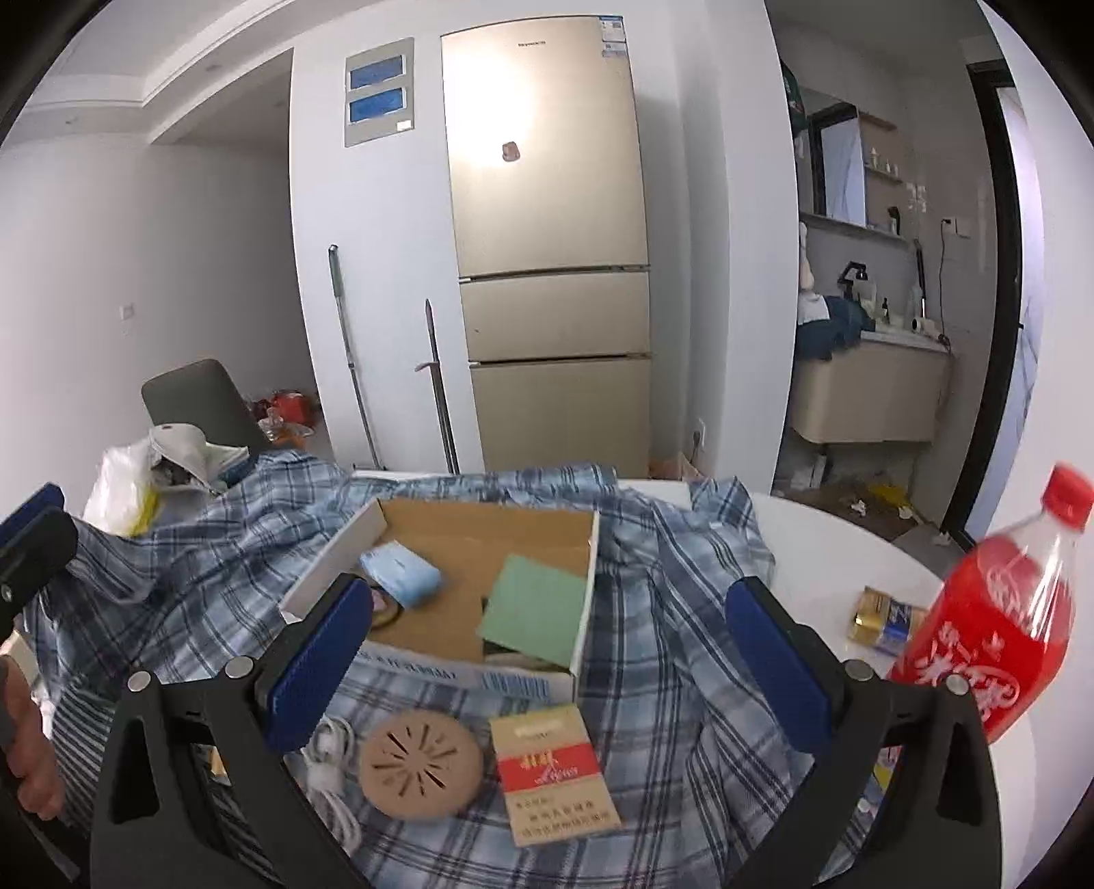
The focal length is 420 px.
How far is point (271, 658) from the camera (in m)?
0.064
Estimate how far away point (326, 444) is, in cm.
248.5
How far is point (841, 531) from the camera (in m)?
0.384
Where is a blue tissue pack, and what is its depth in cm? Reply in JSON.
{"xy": [408, 578], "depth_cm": 33.5}
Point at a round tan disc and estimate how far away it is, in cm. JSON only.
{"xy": [419, 770], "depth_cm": 19.1}
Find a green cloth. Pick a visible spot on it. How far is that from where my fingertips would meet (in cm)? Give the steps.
Where the fingertips would meet: pixel (549, 572), depth ≈ 12.9 cm
Green cloth: pixel (533, 609), depth ≈ 30.1 cm
Forward = object depth - fingertip depth = 30.1 - 12.9 = 17.2 cm
Right of the fingertips ≈ -1.0 cm
Down from the fingertips ≈ 7.8 cm
Straight-line distance = √(forward² + right² + down²) = √(17.2² + (-1.0)² + 7.8²) = 18.9 cm
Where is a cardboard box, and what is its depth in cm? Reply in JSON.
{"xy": [469, 541], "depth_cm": 42.0}
